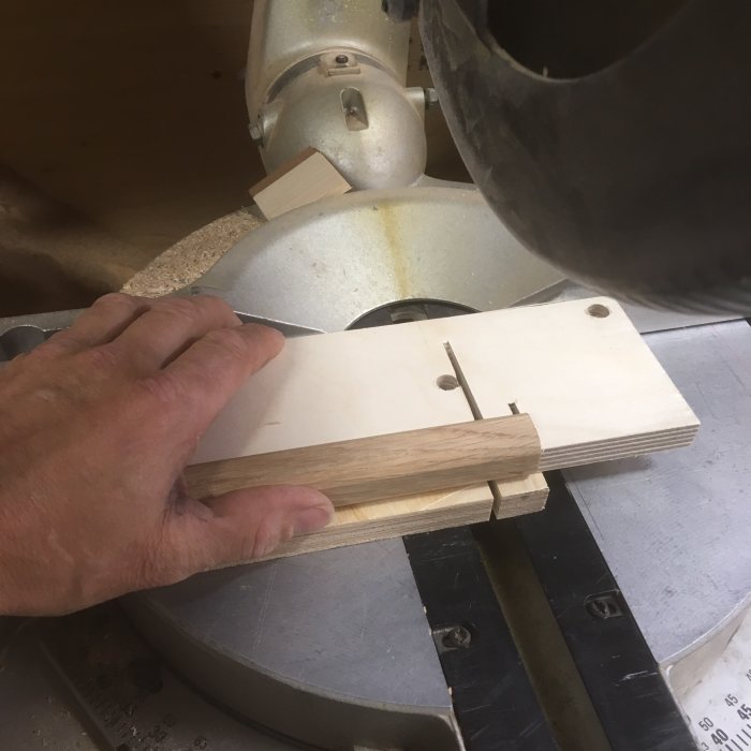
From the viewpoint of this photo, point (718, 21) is 33.5 cm away.
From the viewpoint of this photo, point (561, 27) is 37.7 cm away.
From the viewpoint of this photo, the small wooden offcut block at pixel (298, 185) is 76.7 cm away.
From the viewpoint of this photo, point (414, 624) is 53.9 cm away.
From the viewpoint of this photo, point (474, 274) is 73.2 cm away.
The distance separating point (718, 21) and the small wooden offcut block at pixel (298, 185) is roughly 46.0 cm.
